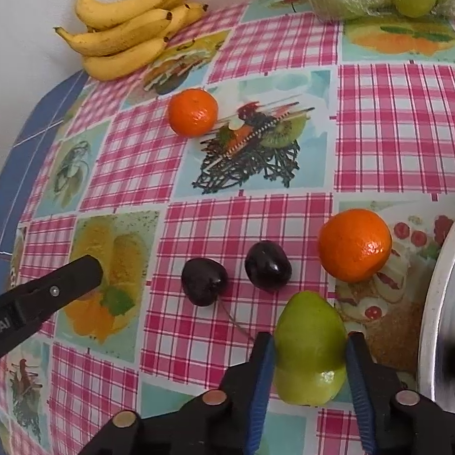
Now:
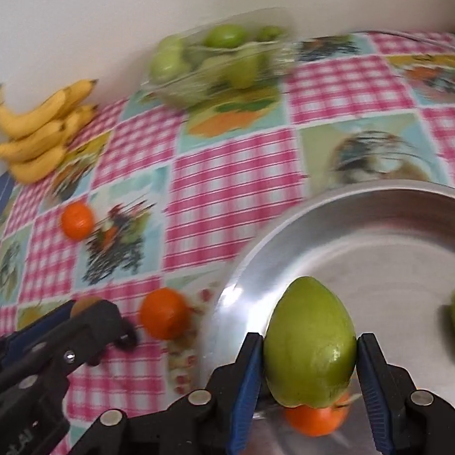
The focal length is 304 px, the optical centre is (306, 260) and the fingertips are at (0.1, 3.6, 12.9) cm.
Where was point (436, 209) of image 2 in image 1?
out of view
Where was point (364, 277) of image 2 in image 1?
out of view
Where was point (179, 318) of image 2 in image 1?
[385, 255]
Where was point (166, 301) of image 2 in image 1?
[373, 228]
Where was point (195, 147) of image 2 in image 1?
[365, 59]
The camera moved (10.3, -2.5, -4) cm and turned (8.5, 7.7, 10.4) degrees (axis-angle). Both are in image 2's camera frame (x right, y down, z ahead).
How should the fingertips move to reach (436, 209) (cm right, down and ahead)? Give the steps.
Same point in image 1: out of view, so can't triangulate
Estimated depth ≈ 18.8 cm
Right of the camera ≈ 8.6 cm
Down from the camera ≈ -3.4 cm
From the fingertips = (right, down, depth) - fingertips = (8.6, -3.4, 18.8) - (0.1, 3.6, 12.9) = (8.5, -7.0, 5.9) cm
Would closing now pinch that exact spot? no
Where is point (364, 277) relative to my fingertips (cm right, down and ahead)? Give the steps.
Same point in image 1: out of view, so can't triangulate
Estimated depth ≈ 20.0 cm
Right of the camera = (x - centre x) × depth / focal length = (364 - 306) × 20.0 / 304 = 3.8 cm
Down from the camera = (y - centre y) × depth / focal length = (277 - 260) × 20.0 / 304 = 1.1 cm
From the fingertips = (right, down, depth) - fingertips = (3.8, 1.1, 20.0) - (0.1, 3.6, 12.9) = (3.7, -2.5, 7.1) cm
Would closing now pinch that exact spot? no
